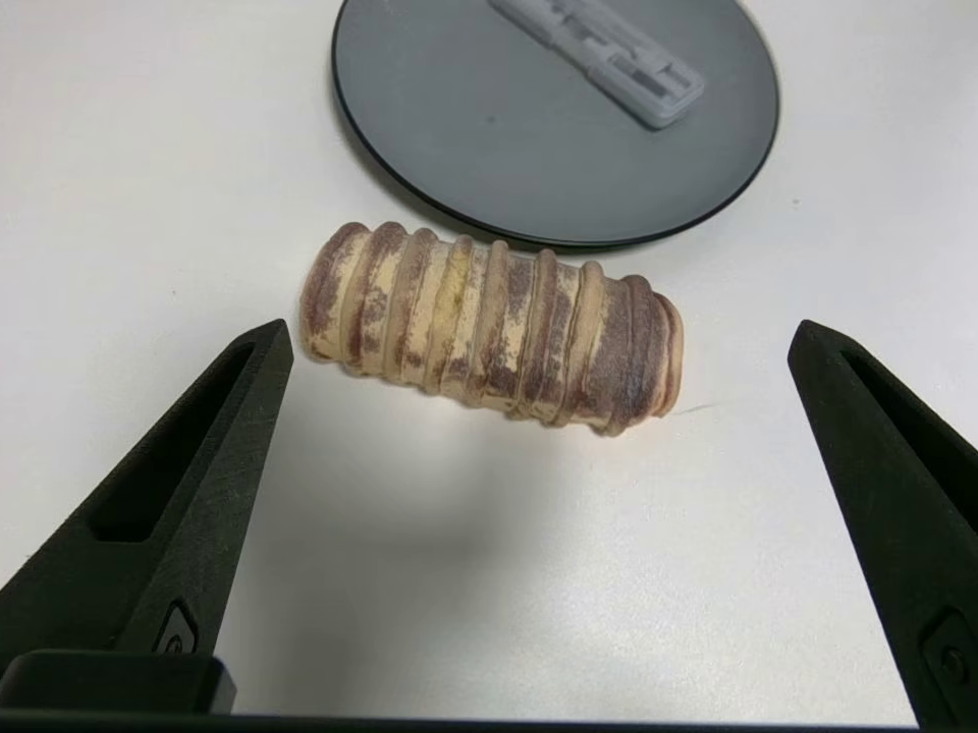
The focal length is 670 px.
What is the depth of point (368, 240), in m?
0.259
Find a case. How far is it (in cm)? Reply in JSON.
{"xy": [599, 56], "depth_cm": 34.0}
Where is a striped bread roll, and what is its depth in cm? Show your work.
Location: (491, 325)
Edges: (304, 286), (680, 367)
Size in the image = sqrt((680 - 304)**2 + (367 - 286)**2) = 385 px
Real size ~ 14.9 cm
Distance from the camera = focal length * real size / size in the image = 670 * 14.9 / 385 = 25.9 cm
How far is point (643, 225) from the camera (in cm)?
30.8
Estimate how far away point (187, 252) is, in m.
0.294
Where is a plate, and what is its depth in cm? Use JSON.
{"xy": [486, 132], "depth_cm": 32.8}
